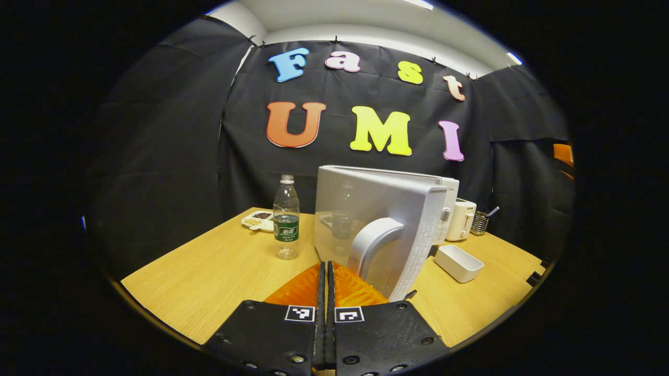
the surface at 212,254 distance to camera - 29 centimeters
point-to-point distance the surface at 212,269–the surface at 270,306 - 30 centimeters
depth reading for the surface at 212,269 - 24 centimeters
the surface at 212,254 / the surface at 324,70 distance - 108 centimeters
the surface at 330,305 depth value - 7 centimeters
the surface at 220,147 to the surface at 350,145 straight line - 66 centimeters
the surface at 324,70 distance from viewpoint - 73 centimeters
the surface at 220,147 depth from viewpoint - 67 centimeters
